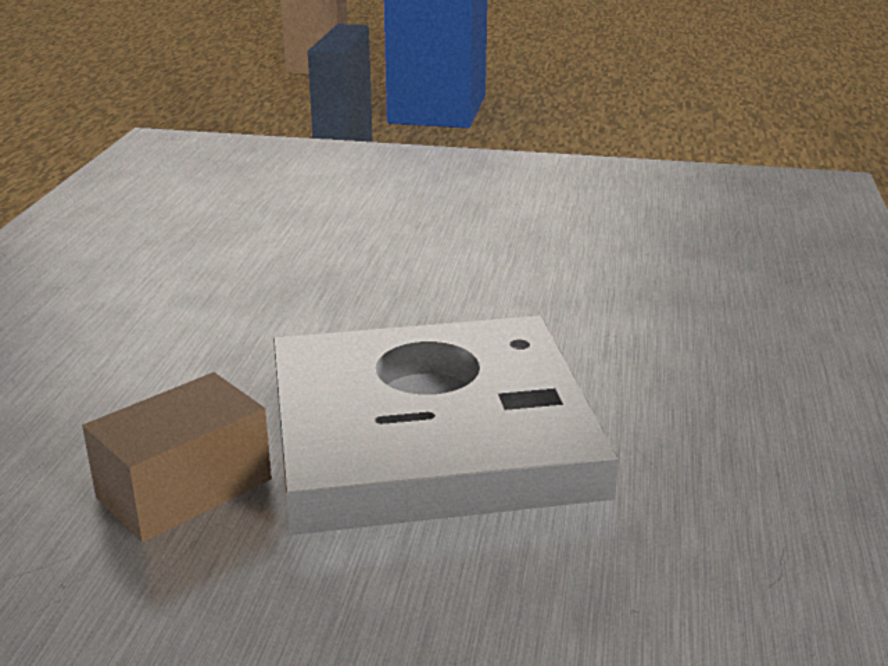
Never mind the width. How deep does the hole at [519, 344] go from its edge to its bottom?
approx. 4 mm
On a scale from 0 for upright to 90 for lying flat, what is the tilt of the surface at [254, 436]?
approx. 0°
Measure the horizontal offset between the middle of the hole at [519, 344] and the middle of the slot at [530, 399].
approx. 45 mm
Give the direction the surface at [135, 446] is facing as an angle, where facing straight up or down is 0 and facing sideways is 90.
approx. 0°
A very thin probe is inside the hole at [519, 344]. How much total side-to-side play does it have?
approx. 9 mm
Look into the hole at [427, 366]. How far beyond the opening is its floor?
approx. 17 mm
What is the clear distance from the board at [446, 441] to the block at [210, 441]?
approx. 5 mm
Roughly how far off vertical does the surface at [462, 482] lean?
approx. 1°
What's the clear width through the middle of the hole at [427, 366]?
approx. 44 mm
